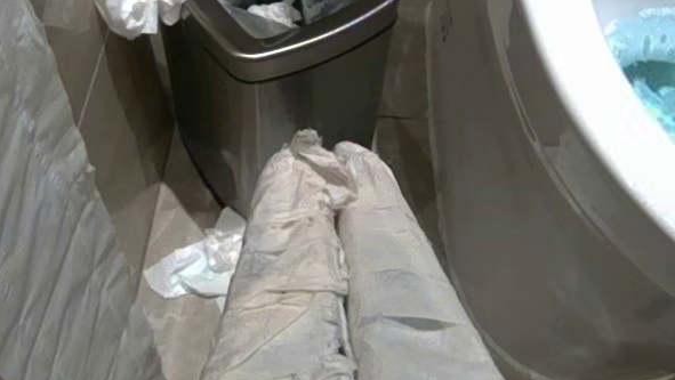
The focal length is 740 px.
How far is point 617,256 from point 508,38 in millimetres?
164

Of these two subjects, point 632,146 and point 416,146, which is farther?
point 416,146

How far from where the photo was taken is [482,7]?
591 mm

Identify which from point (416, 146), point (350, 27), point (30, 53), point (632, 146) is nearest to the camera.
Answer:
point (30, 53)

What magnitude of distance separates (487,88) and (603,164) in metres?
0.193

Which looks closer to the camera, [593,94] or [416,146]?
[593,94]

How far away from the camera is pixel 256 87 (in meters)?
0.654

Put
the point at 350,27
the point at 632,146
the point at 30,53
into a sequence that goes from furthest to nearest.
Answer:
the point at 350,27, the point at 632,146, the point at 30,53

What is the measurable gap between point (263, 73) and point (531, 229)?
0.254 m

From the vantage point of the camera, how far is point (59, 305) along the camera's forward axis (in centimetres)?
32.2

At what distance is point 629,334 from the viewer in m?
0.529

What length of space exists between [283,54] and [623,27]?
300 millimetres

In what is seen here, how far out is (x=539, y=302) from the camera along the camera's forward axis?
2.037 ft

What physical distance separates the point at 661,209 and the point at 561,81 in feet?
0.327

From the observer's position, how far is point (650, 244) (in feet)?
1.385

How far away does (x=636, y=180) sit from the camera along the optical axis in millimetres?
426

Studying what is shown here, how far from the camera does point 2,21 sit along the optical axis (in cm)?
24.2

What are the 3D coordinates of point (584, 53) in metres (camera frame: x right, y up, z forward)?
(0.153, 0.085, 0.482)

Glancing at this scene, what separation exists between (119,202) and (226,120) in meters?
0.141

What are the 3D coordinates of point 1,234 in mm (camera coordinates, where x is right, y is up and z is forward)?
(-125, -17, 262)

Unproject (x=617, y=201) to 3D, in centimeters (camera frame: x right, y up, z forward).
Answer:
(15.5, -0.7, 43.2)

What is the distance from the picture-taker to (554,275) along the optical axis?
0.562 metres

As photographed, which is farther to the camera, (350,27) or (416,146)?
(416,146)
